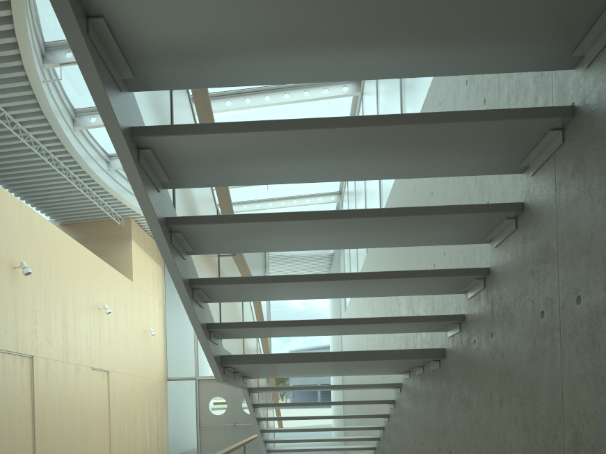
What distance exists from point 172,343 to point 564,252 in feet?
47.5

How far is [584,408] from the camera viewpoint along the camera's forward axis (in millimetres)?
1924

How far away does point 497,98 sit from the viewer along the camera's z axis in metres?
3.09

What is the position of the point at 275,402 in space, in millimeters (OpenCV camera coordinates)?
(-403, 2572, 8632)

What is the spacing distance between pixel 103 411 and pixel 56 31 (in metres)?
6.05

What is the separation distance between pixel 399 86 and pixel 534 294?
4.22 m

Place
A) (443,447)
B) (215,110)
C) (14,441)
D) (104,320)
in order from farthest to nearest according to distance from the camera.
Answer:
(104,320), (215,110), (14,441), (443,447)

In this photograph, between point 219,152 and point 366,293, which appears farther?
point 366,293

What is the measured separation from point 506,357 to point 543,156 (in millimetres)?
874

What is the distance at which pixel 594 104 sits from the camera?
2.08 meters

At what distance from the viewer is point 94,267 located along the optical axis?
35.4ft

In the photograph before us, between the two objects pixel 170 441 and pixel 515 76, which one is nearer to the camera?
pixel 515 76

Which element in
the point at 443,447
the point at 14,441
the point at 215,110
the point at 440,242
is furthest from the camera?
the point at 215,110

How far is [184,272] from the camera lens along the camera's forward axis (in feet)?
9.64

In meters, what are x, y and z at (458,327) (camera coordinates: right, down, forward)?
(0.94, 0.59, 3.58)

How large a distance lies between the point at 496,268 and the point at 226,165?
54.7 inches

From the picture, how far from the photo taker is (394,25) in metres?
1.99

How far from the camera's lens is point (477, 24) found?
2.01 metres

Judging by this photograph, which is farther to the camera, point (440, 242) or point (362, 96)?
point (362, 96)

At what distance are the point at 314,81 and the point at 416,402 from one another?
3383 millimetres

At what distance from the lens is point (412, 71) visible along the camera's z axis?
7.31 ft

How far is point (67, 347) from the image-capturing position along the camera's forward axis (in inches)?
358

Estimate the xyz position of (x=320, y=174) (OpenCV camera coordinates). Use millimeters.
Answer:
(70, -203, 2593)
